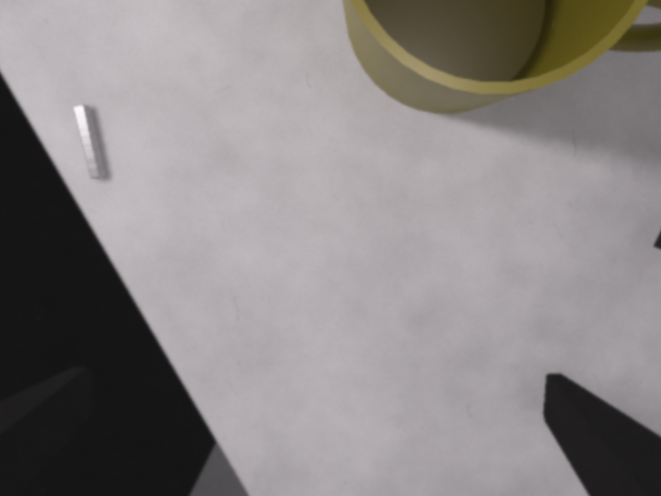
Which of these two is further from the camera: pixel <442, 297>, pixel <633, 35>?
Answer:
Between pixel <442, 297> and pixel <633, 35>, the more distant from the lens is pixel <442, 297>.
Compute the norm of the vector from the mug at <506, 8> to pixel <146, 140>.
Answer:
The 3D distance between the mug at <506, 8> and pixel <146, 140> comes to 6.5 inches.
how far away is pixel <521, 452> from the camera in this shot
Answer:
The range from the camera to pixel <521, 452> is 12.1 inches.
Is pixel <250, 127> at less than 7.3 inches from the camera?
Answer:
no
